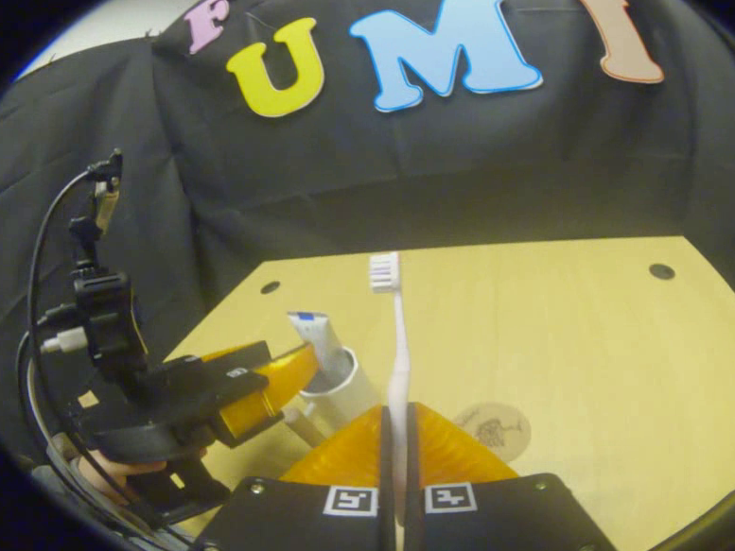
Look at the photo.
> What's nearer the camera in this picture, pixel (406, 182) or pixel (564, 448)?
Pixel (564, 448)
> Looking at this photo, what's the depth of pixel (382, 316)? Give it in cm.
About 53.0 centimeters
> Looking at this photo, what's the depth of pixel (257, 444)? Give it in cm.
About 33.2 centimeters
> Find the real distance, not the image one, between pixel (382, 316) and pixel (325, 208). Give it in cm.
About 41.3 centimeters
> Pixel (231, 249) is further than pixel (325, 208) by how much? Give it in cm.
About 23.7 centimeters
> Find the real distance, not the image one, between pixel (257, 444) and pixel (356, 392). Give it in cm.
About 19.1 centimeters
